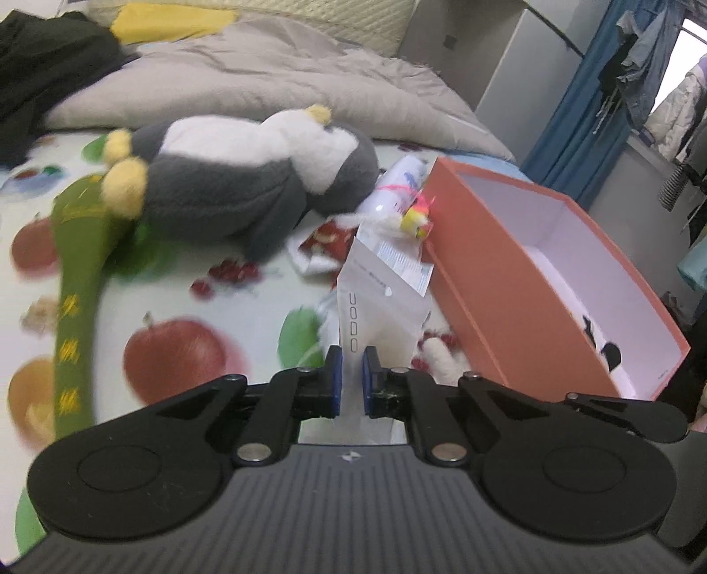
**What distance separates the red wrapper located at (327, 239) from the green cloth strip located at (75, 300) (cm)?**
24.2 centimeters.

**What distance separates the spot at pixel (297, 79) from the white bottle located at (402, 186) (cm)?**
35.4 centimeters.

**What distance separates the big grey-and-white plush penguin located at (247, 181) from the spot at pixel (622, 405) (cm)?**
32.7 centimeters.

